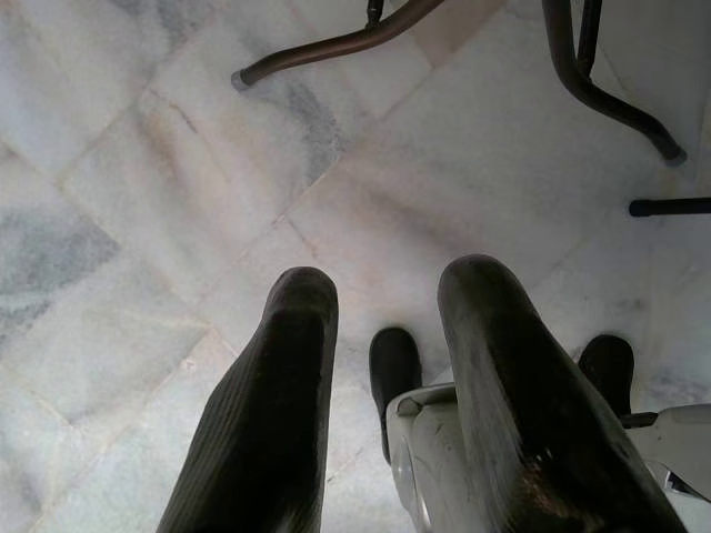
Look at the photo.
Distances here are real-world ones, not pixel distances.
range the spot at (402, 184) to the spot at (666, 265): 39.3 cm
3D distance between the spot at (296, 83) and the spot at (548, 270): 45.3 cm
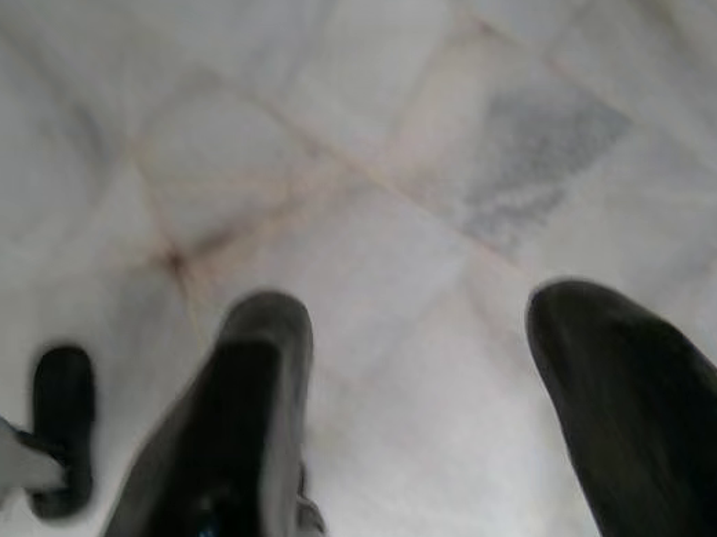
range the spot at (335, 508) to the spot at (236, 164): 42.2 cm
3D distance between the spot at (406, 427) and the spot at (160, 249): 35.6 cm
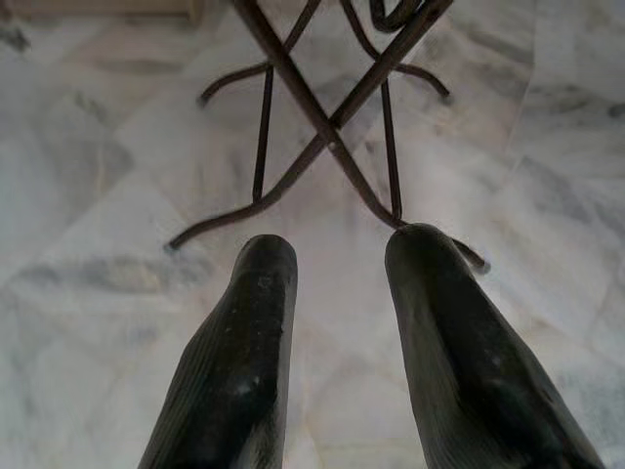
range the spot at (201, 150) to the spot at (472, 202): 63.1 cm
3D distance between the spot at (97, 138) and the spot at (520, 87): 109.5 cm
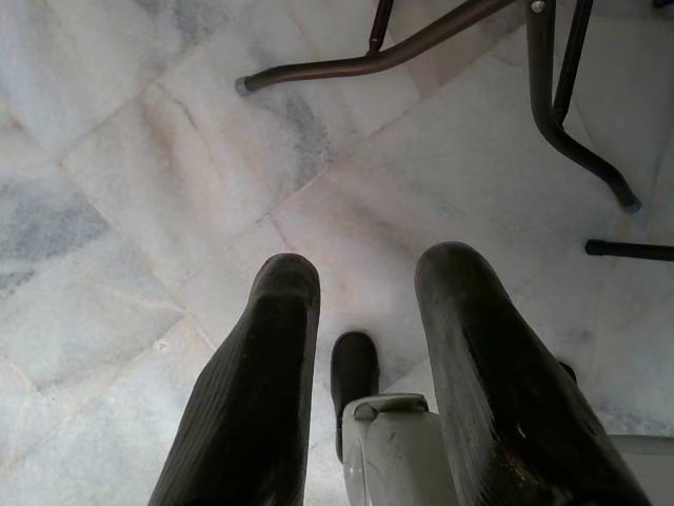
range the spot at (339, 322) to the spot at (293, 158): 26.3 cm
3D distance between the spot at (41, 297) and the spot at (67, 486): 28.4 cm
